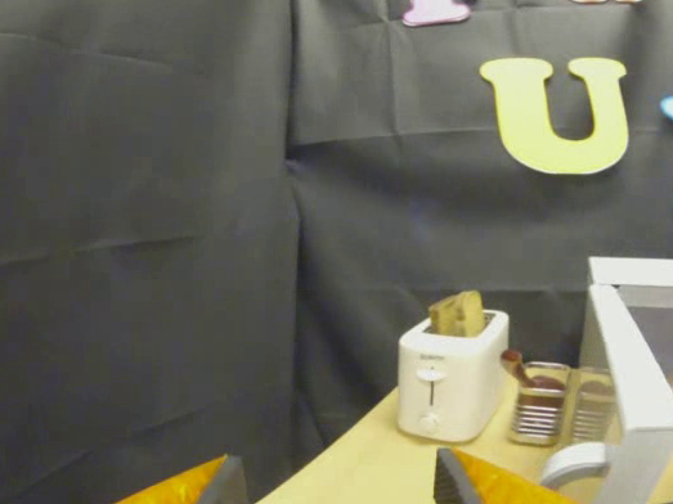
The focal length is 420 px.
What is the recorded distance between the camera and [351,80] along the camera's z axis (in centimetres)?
101.0

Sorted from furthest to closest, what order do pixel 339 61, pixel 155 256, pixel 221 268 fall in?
pixel 339 61 → pixel 221 268 → pixel 155 256

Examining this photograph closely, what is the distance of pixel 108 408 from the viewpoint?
57.0 centimetres

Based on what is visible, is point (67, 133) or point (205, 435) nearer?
point (67, 133)

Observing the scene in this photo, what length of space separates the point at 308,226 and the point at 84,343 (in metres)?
0.643

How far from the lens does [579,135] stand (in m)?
0.805

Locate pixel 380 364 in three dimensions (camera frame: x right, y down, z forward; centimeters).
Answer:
(11.3, 32.9, 101.6)

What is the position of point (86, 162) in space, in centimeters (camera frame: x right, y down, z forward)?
(-40.9, -17.3, 57.0)

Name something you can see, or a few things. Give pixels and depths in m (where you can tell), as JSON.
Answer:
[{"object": "small wire rack", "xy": [553, 396]}, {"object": "white toaster", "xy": [449, 372], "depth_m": 0.526}]

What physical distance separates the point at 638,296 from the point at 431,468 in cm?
38.6

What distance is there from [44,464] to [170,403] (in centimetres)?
28.7

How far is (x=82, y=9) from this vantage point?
0.514m

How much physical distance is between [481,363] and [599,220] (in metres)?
0.548

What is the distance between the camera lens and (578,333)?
819mm

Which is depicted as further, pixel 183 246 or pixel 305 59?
pixel 305 59

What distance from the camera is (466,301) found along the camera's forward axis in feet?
2.032

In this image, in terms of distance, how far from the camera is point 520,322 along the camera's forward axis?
34.38 inches

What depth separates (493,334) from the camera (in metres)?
0.583
